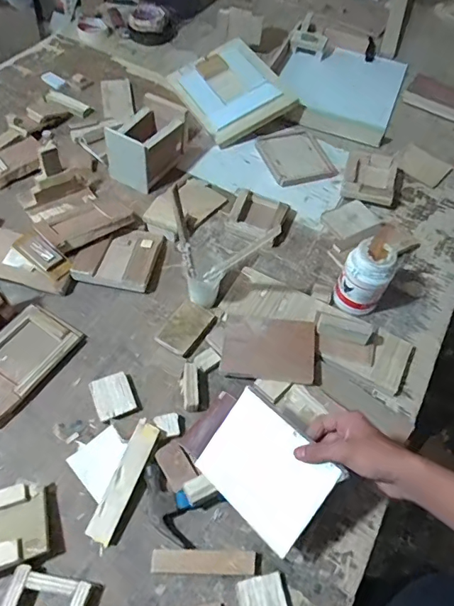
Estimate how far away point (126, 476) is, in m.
0.618
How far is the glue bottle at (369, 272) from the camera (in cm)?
78.2
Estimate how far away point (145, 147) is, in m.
0.893
